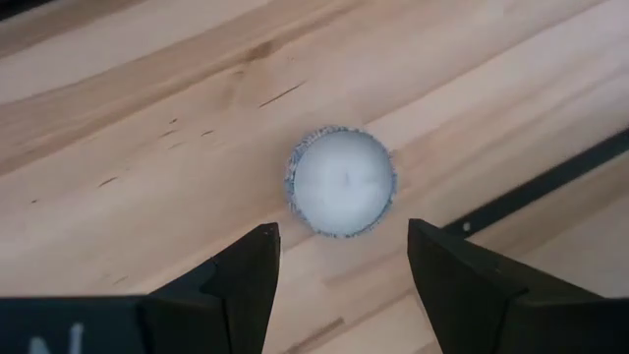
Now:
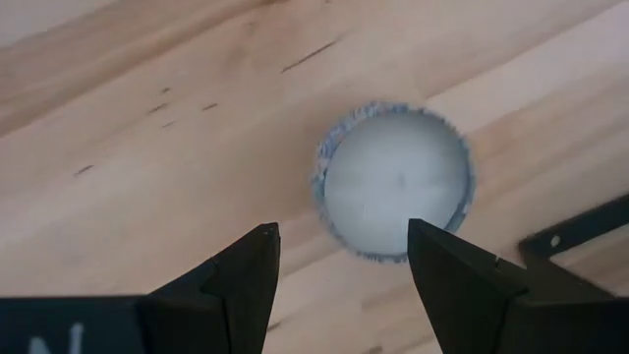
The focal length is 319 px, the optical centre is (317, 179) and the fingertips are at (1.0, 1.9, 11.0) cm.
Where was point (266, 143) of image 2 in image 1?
[249, 157]
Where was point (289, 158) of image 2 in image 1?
[266, 167]
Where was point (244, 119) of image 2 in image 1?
[232, 141]
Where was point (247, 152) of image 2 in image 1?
[235, 165]
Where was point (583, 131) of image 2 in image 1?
[477, 145]
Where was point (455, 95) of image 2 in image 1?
[385, 122]
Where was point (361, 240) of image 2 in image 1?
[321, 222]
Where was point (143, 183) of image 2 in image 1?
[154, 191]
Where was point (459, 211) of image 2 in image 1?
[389, 200]
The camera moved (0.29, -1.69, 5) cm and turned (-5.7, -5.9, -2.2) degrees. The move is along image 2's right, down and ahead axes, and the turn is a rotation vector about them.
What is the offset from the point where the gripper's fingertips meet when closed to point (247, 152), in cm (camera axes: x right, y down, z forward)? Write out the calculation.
Same point in image 1: (235, 165)
Lens distortion: small
Without the rotation = (235, 165) rotated by (5.7, 5.9, 2.2) degrees = (270, 131)
Shift in x = 270 - 247 = 23 px
Pixels from centre = 270 - 317 = -47 px
Depth = (focal length * move right - pixels from centre * move ahead) / shift = (319 * 0.29 - (-47) * 5) / 23 = (92.51 - (-235)) / 23 = 327.51 / 23 = 14.2 cm
Right of the camera = (x - centre x) * depth / focal length = (247 - 317) * 14.2 / 319 = -3.1 cm
Down from the camera = (y - centre y) * depth / focal length = (152 - 179) * 14.2 / 319 = -1.2 cm
Offset = (right, down, depth) - fingertips = (-3.1, -1.2, 14.2) - (1.0, 1.9, 11.0) = (-4.1, -3.1, 3.2) cm
Between the fingers? no
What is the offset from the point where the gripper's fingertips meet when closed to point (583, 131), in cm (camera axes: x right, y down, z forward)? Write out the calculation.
Same point in image 1: (477, 145)
Lens distortion: small
Without the rotation = (477, 145) rotated by (5.7, 5.9, 2.2) degrees = (525, 117)
Shift in x = 525 - 583 = -58 px
Pixels from centre = 525 - 317 = 208 px
Depth = (focal length * move right - pixels from centre * move ahead) / shift = (319 * 0.29 - 208 * 5) / (-58) = (92.51 - 1040) / (-58) = -947.49 / (-58) = 16.3 cm
Right of the camera ≈ 13.8 cm
Down from the camera ≈ -2.5 cm
Offset = (right, down, depth) - fingertips = (13.8, -2.5, 16.3) - (1.0, 1.9, 11.0) = (12.8, -4.4, 5.3) cm
Between the fingers? no
